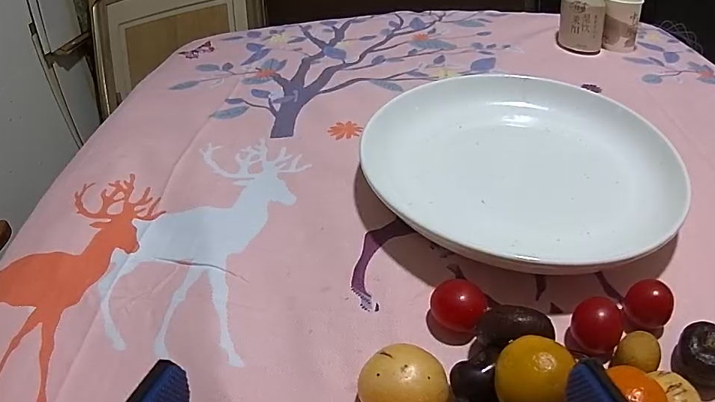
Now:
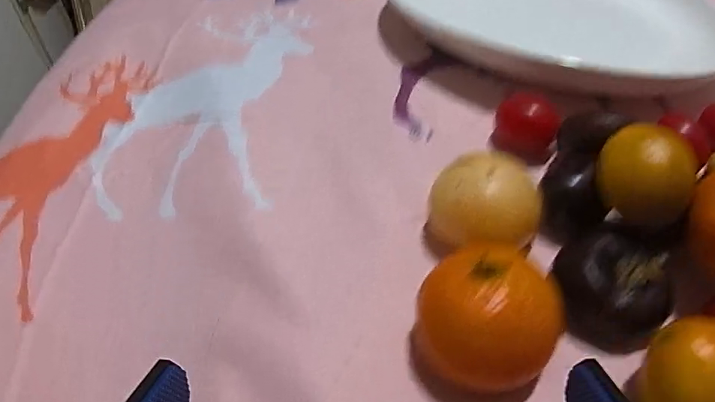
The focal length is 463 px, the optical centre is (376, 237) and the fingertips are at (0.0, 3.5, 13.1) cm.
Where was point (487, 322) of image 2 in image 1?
out of view
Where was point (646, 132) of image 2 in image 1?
[537, 345]
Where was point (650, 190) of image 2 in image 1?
[531, 395]
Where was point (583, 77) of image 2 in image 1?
[521, 263]
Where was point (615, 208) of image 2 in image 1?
out of view
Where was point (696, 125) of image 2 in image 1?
[619, 306]
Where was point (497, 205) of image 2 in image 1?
[405, 395]
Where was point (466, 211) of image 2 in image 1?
[381, 398]
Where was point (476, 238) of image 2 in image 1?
out of view
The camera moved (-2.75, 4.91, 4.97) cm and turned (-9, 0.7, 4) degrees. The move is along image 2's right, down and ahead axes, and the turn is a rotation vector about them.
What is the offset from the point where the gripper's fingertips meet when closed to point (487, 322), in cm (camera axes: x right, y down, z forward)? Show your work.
Match in image 1: out of view, so can't triangulate
Depth by eye ≈ 12.3 cm
Right of the camera ≈ 3.1 cm
Down from the camera ≈ 2.3 cm
From the fingertips = (right, down, depth) - fingertips = (3.1, 2.3, 12.3) - (0.0, 3.5, 13.1) = (3.1, -1.2, -0.8) cm
Between the fingers? maybe
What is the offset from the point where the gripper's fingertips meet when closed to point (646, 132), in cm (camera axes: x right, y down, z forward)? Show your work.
Match in image 1: (537, 345)
Lens distortion: too large to triangulate
Depth by eye ≈ 14.2 cm
Right of the camera ≈ 9.7 cm
Down from the camera ≈ -3.7 cm
From the fingertips = (right, down, depth) - fingertips = (9.7, -3.7, 14.2) - (0.0, 3.5, 13.1) = (9.7, -7.2, 1.1) cm
Between the fingers? no
